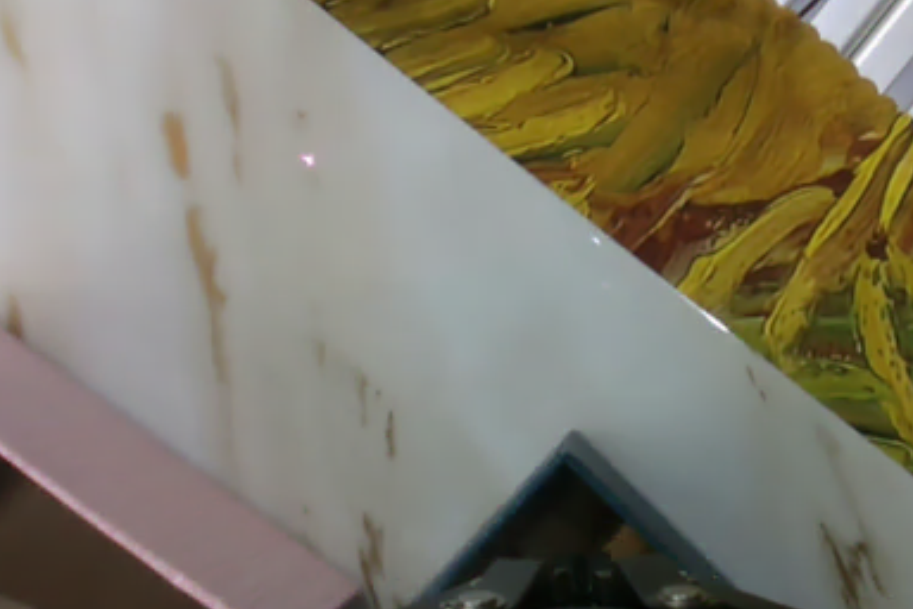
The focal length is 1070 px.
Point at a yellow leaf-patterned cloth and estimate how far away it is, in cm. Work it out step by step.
Pixel: (600, 46)
Edge pixels: (718, 318), (887, 102)
Apparent size = √((887 - 718)² + (318 - 102)²) = 274 px
Real size ≈ 8.1 cm
Depth = focal length × real size / apparent size = 1070 × 8.1 / 274 = 31.6 cm
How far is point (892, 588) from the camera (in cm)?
31.0
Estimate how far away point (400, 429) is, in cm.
31.4
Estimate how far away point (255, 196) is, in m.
0.32
